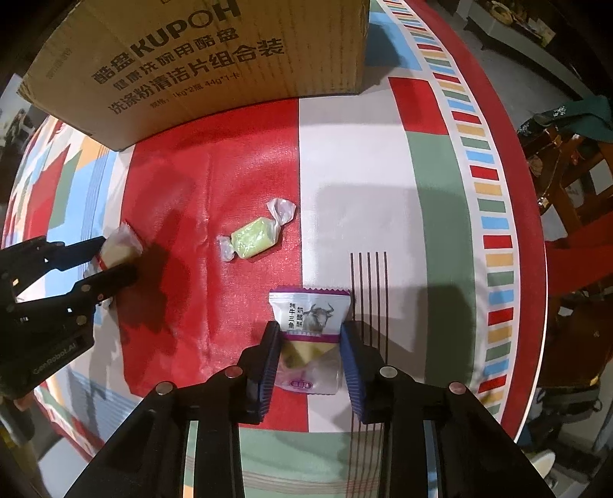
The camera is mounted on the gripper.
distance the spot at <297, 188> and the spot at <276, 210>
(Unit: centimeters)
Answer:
About 2.1 cm apart.
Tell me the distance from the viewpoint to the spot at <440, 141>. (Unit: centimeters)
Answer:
Its depth is about 12.9 cm.
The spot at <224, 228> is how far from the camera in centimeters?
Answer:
About 13.9 cm from the camera.
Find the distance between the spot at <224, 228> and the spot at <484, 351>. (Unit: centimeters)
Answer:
The distance is about 18.6 cm.
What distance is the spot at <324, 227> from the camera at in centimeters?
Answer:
13.3 cm or so.
